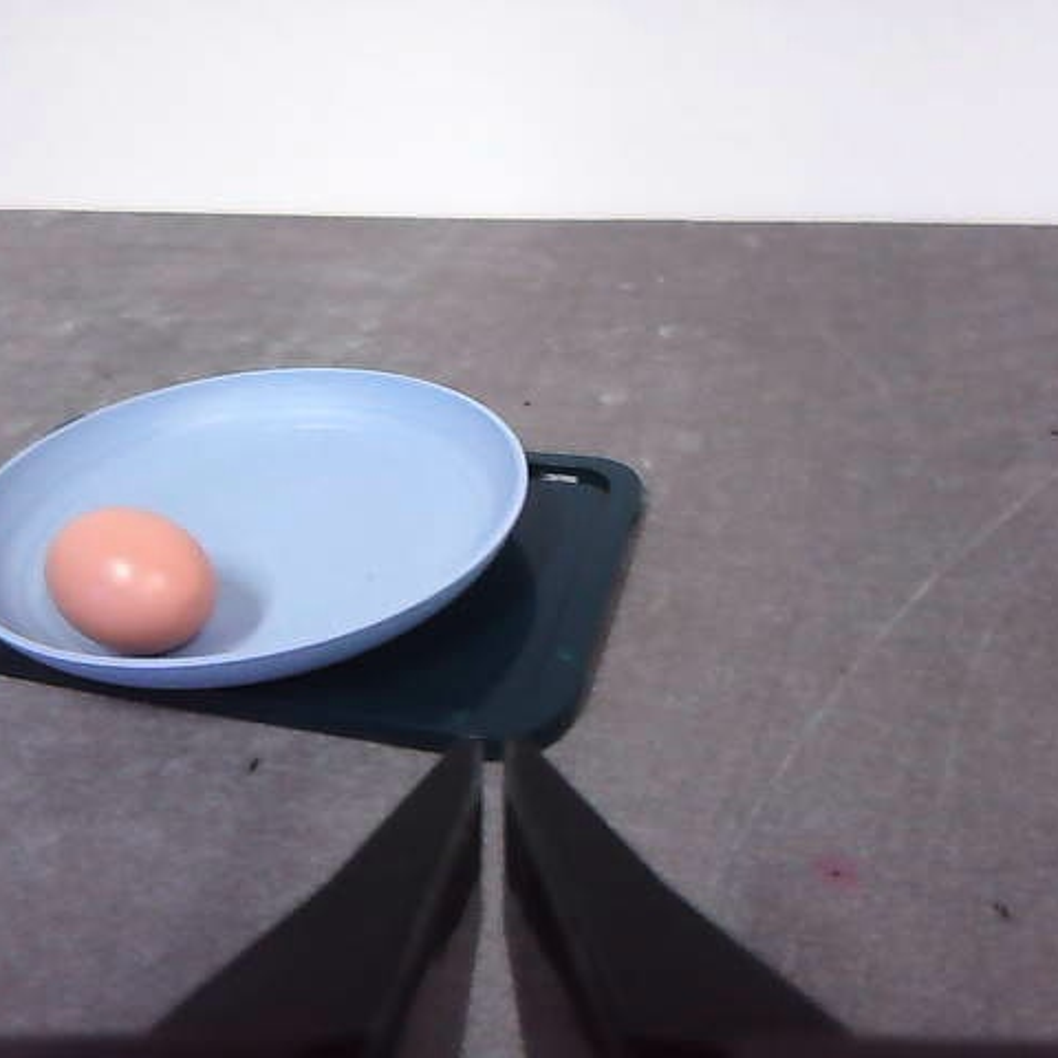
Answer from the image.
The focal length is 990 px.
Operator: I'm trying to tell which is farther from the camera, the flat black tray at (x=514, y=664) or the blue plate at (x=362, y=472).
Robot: The blue plate.
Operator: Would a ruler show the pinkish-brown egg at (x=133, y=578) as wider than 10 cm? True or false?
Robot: False.
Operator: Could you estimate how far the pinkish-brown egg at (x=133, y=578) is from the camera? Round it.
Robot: About 30 cm.
